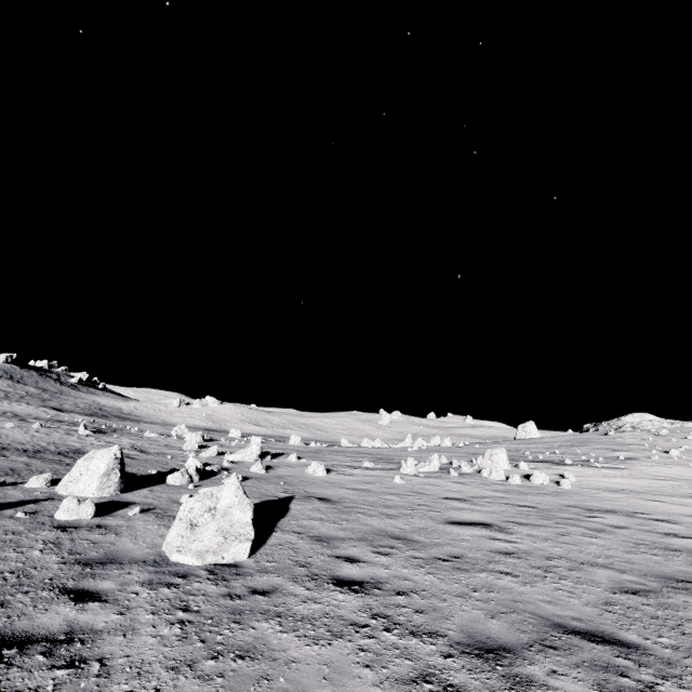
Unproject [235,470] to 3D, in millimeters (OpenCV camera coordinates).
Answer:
(-5092, 5738, 15898)

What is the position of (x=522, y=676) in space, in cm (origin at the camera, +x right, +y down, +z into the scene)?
(192, 359, 376)

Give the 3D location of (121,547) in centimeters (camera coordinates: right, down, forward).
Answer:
(-405, 364, 625)

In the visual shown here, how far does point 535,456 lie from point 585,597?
2162 centimetres

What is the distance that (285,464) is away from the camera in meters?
19.6

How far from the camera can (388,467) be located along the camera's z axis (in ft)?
63.8

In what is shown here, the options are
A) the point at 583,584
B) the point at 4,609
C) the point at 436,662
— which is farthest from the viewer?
the point at 583,584

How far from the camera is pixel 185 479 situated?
12.3 m

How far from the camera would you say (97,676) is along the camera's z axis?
10.6ft

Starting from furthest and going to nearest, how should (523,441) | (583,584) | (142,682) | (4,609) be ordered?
(523,441), (583,584), (4,609), (142,682)

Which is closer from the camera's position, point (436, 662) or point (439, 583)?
point (436, 662)

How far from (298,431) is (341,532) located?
223 ft

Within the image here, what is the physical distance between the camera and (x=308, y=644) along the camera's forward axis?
3.99 metres

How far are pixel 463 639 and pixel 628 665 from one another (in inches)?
74.6

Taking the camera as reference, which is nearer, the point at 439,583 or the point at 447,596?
the point at 447,596

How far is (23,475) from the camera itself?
36.7 ft

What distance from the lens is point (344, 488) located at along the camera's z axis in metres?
13.6

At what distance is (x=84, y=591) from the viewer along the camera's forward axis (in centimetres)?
466

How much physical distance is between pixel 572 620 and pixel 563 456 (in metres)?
23.1

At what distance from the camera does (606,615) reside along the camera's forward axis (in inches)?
206

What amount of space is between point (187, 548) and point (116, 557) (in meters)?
1.12

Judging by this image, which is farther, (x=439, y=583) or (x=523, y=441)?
(x=523, y=441)

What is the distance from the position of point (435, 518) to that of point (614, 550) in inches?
167
